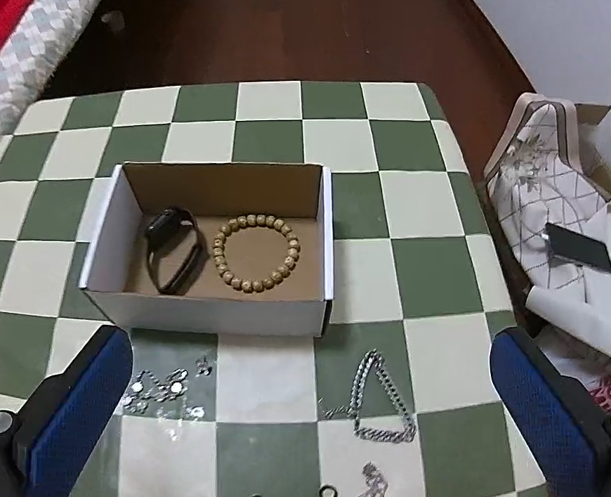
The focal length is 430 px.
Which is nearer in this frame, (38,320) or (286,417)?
(286,417)

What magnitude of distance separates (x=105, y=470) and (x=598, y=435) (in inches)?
13.06

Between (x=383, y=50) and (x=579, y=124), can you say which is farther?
(x=383, y=50)

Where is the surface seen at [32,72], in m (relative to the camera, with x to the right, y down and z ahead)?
(-0.451, -0.276, 0.563)

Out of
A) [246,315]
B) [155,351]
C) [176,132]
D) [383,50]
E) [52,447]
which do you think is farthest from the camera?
[383,50]

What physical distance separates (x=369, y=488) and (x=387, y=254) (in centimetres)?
20.5

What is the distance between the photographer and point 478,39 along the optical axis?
140.7 centimetres

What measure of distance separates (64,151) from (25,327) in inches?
8.65

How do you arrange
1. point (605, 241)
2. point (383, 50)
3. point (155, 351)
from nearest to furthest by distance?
1. point (155, 351)
2. point (605, 241)
3. point (383, 50)

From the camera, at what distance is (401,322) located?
356 millimetres

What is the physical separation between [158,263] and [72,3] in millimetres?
672

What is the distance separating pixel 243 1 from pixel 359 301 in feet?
4.977

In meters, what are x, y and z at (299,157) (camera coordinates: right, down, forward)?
(-0.006, -0.095, 0.449)

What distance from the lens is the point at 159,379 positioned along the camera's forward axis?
323mm

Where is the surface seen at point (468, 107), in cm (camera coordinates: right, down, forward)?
(49.1, -41.5, 118.4)

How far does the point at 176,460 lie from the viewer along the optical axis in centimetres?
29.1

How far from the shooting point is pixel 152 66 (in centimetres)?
124.3

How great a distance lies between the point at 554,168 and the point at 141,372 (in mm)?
837

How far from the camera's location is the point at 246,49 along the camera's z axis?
1.295 m

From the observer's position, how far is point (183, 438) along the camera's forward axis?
0.984 feet

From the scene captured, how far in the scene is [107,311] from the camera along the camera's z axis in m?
0.315

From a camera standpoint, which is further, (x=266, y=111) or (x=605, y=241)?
(x=605, y=241)

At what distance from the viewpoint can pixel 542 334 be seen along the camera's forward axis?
750 millimetres
